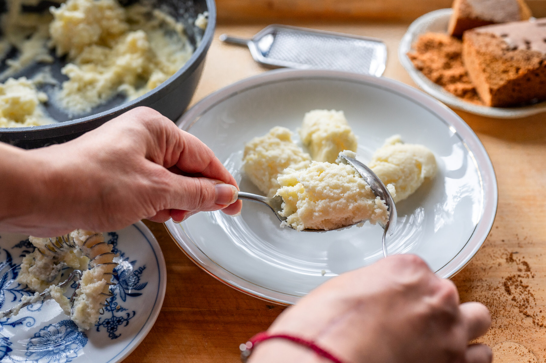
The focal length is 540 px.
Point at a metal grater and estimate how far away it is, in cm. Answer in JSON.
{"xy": [315, 50], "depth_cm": 49.8}
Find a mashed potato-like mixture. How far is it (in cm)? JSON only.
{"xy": [328, 197], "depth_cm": 32.8}
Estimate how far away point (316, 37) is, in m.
0.514
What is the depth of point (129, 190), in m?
0.269
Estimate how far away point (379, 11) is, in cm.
53.7
